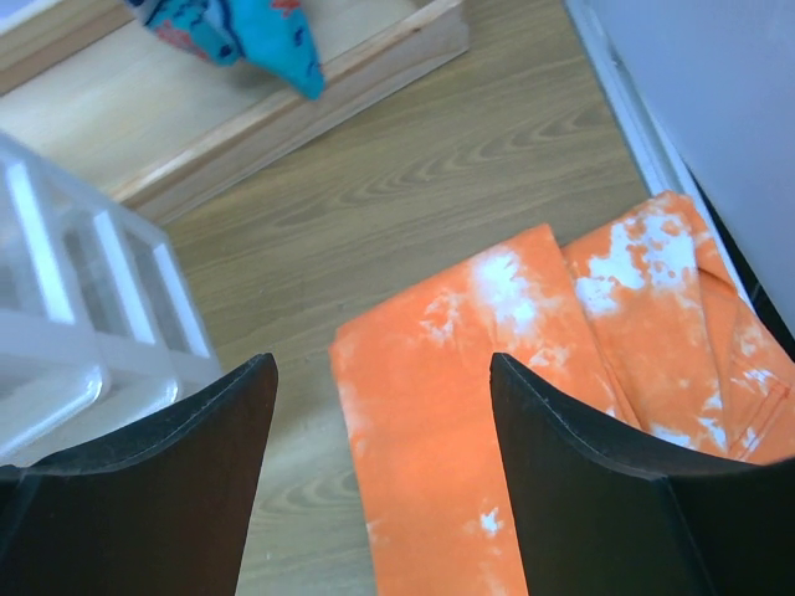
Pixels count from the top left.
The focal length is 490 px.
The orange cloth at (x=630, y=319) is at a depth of 30.1 cm.
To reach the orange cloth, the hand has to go right.
